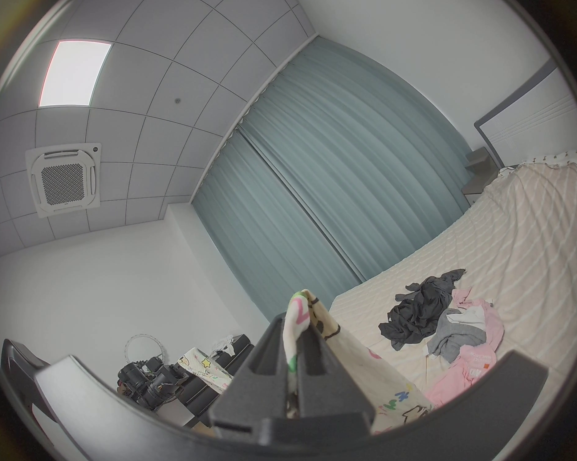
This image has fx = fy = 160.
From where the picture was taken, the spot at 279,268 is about 2.01 m away.
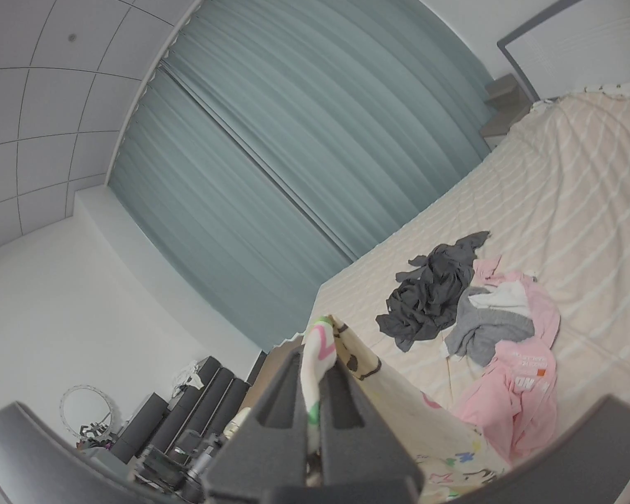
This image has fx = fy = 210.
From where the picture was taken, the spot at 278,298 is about 2.04 m away.
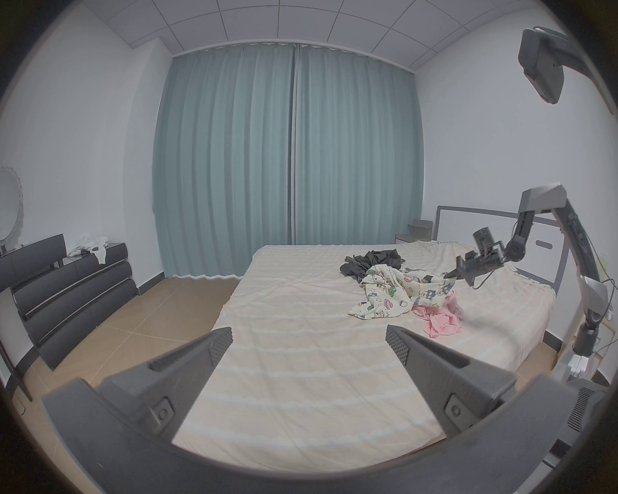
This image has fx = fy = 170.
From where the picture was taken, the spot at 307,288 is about 0.74 m away.
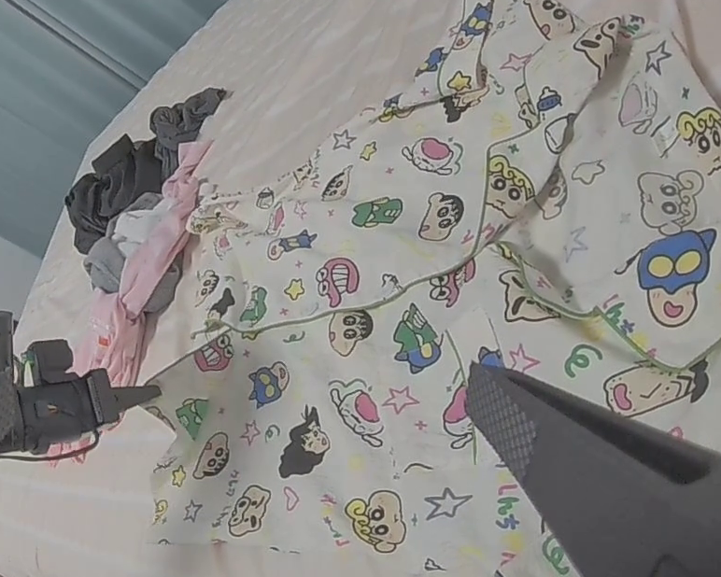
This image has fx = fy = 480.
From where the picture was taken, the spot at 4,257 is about 2.44 m away.
